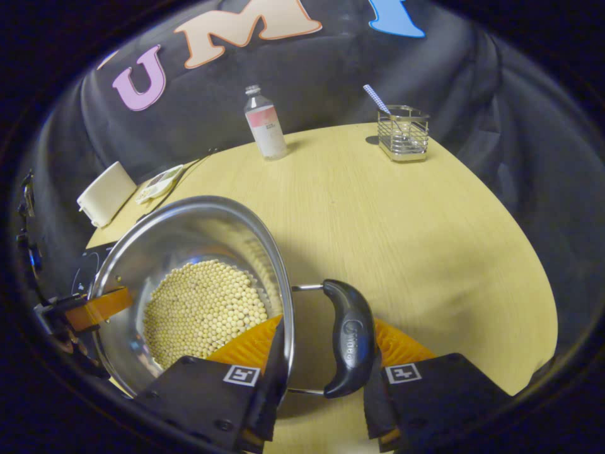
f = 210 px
Input: Camera-wise, the surface at (223, 339) or the surface at (360, 331), which is closer?
Output: the surface at (360, 331)
Input: Camera-wise, the surface at (457, 305) or the surface at (425, 251), which is closer?
Output: the surface at (457, 305)
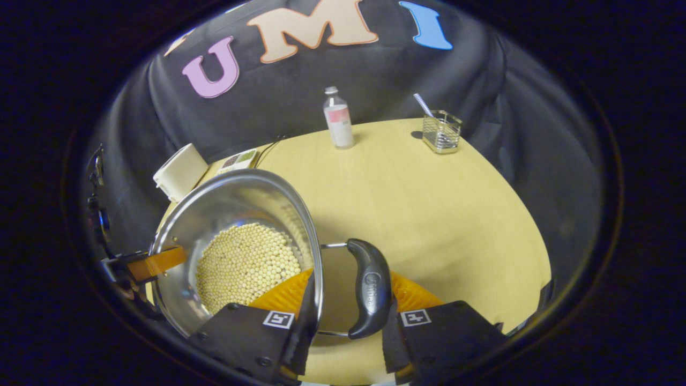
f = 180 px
Input: Camera-wise, the surface at (260, 200) or the surface at (277, 106), which is closer?
Output: the surface at (260, 200)
Input: Camera-wise, the surface at (463, 201) or the surface at (400, 294), which is closer?
Output: the surface at (400, 294)
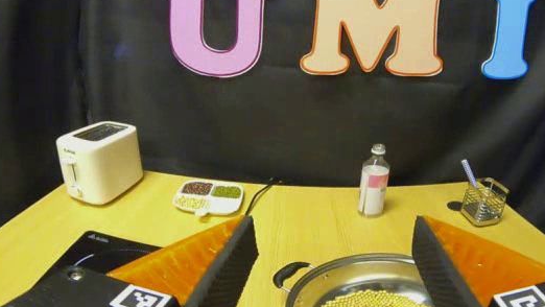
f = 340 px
Input: Camera-wise, the surface at (303, 56) or the surface at (97, 279), which is closer?
Output: the surface at (97, 279)
Input: Camera-wise, the surface at (522, 291) or the surface at (166, 214), which is closer?
Output: the surface at (522, 291)
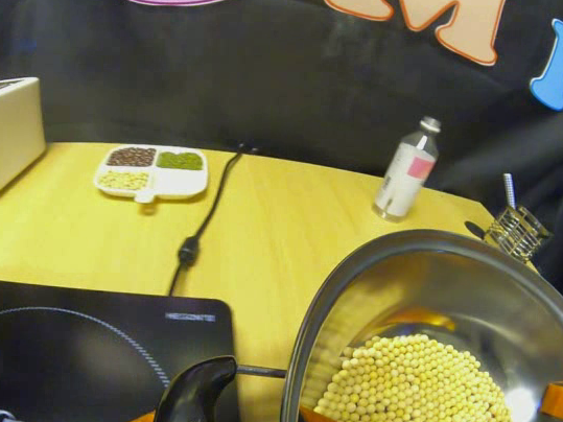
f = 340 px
Input: Camera-wise, the surface at (509, 390) or the surface at (288, 398), which is closer?
Output: the surface at (288, 398)
Input: Camera-wise, the surface at (210, 242) or the surface at (184, 397), which is closer?
Output: the surface at (184, 397)
